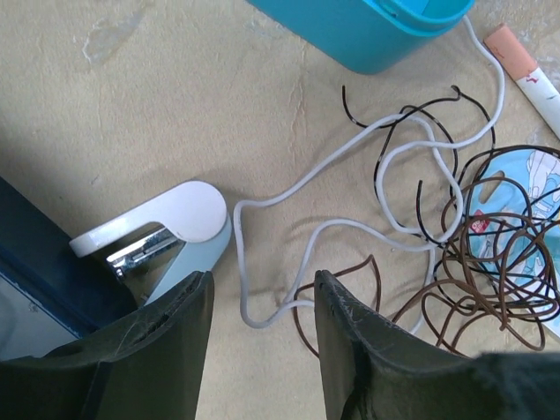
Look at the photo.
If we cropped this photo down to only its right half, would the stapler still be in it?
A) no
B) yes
A
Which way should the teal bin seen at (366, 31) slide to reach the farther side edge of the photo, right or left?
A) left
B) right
A
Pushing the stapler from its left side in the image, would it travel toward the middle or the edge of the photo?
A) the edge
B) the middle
B
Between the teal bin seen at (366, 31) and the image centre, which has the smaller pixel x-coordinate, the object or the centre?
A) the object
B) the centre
B
